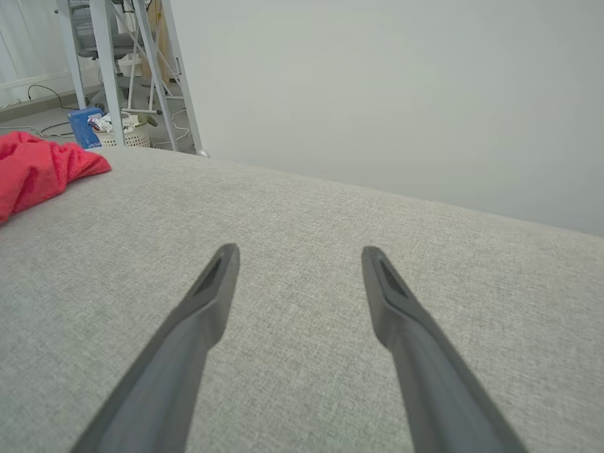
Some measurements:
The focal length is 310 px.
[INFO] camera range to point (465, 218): 27.8 cm
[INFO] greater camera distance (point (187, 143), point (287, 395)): Point (187, 143)
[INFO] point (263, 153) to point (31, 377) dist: 57.3 cm
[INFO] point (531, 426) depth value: 12.8 cm
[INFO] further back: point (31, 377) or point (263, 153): Point (263, 153)
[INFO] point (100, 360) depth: 15.7 cm
